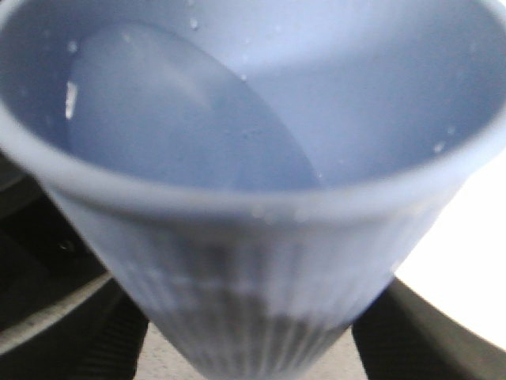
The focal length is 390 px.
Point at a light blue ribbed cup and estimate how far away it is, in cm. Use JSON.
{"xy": [387, 89], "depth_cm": 10.0}
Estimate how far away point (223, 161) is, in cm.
12.3
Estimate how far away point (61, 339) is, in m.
0.075
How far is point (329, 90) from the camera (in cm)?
11.0
